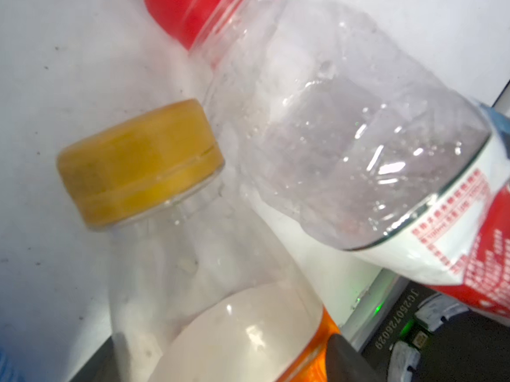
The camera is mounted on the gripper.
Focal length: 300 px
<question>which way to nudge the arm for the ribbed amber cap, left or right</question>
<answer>left</answer>
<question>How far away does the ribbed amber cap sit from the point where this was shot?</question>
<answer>~6.7 cm</answer>
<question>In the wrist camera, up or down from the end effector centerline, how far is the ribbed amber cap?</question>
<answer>up: 6.1 cm</answer>
